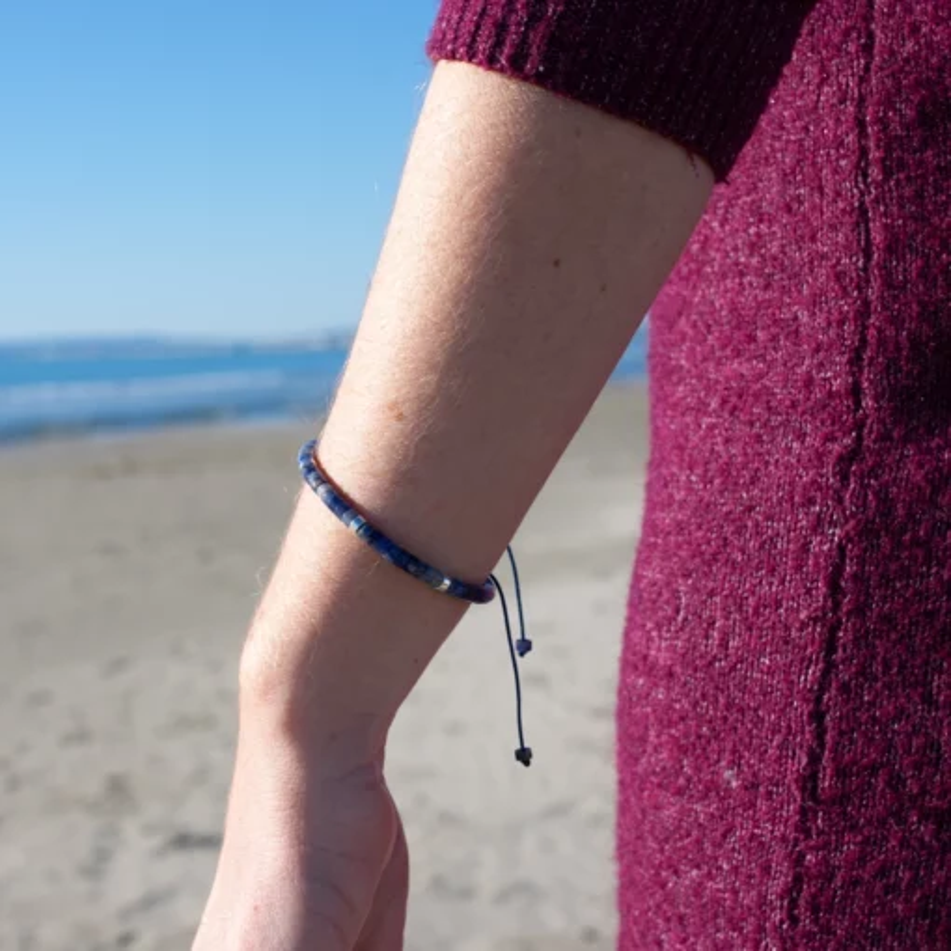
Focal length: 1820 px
**Question:** I'm trying to figure out if point (685,584) or point (659,25) is closer to the camera. Which?
**Answer:** Point (659,25).

**Question:** Distance, point (502,4) to the beaded bracelet near (424,571) (mm)?
**Answer:** Approximately 162mm.

**Question:** Give me the range from the camera to point (502,4). (Unit: mm)
**Answer:** Approximately 504mm.

**Question:** What's the camera's distance to the beaded bracelet (mm)?
**Answer:** Approximately 530mm.

**Question:** Where along the depth axis is point (860,769), counting from the camera (mm)?
**Answer:** Approximately 557mm.

**Question:** Kindly provide the distance between point (659,25) and point (685,584). (Unit: mm)
**Answer:** Approximately 184mm.

